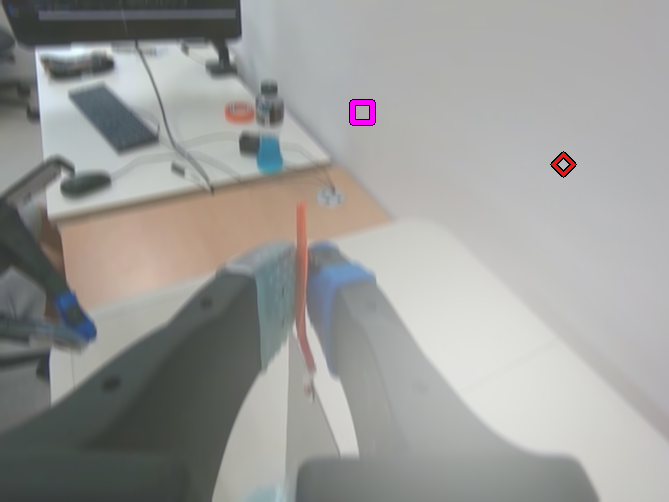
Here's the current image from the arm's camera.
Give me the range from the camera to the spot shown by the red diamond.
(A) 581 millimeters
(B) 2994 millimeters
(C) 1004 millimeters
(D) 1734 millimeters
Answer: A
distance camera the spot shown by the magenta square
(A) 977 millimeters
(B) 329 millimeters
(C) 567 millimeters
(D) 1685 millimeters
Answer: A
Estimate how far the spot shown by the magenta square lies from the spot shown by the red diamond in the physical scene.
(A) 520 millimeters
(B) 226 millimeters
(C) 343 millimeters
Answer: A
